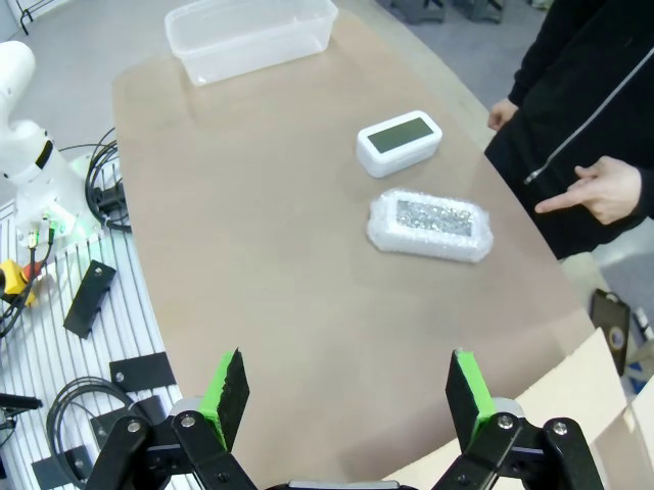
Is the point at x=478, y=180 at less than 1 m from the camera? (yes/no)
Yes.
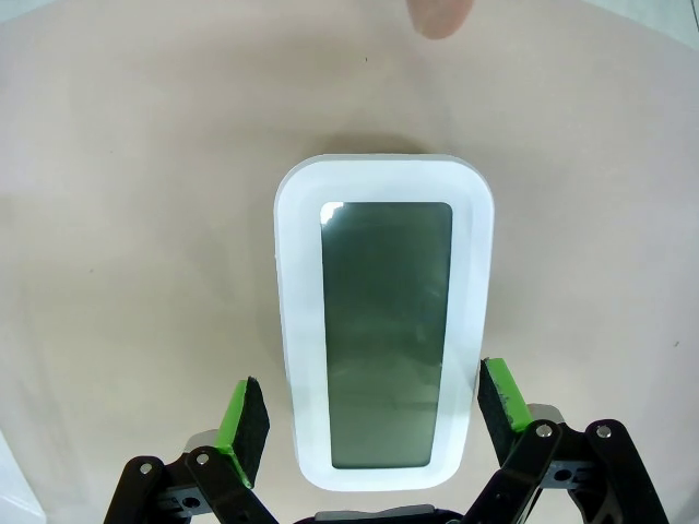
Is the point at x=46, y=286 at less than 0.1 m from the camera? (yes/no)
No.
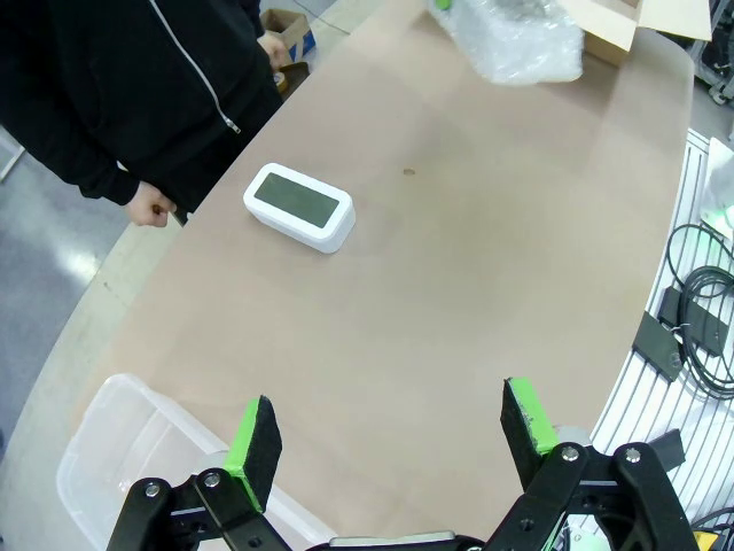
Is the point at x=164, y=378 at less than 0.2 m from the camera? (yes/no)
No.
